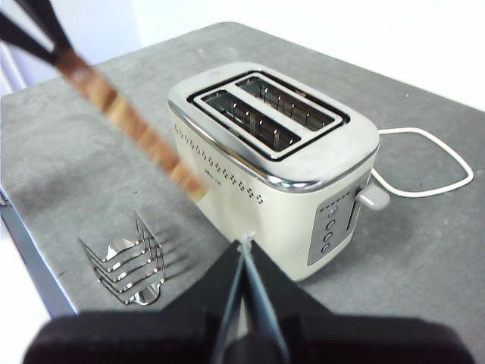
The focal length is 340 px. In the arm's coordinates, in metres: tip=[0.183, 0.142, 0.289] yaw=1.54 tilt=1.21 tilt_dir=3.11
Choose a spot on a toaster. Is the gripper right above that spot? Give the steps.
Toaster: at (282, 155)
Where the gripper would land: below the image
Offset right in the image ≈ 0.034 m
Offset up in the image ≈ 0.179 m
Image right, in the arm's axes = (cos(yaw), sin(yaw)) = (cos(1.54), sin(1.54)) = (0.031, 1.000)
Image up, in the arm's axes = (-sin(yaw), cos(yaw)) = (-1.000, 0.031)
Move = offset right · image right + offset up · image up = 0.034 · (0.031, 1.000) + 0.179 · (-1.000, 0.031) = (-0.178, 0.040) m
Goal = tip + move = (0.183, 0.142) + (-0.178, 0.040) = (0.005, 0.182) m
Length of the move = √((-0.178)² + 0.040²) = 0.182 m
Lined up (within 0.02 m)? 0.182 ≥ 0.02, so no
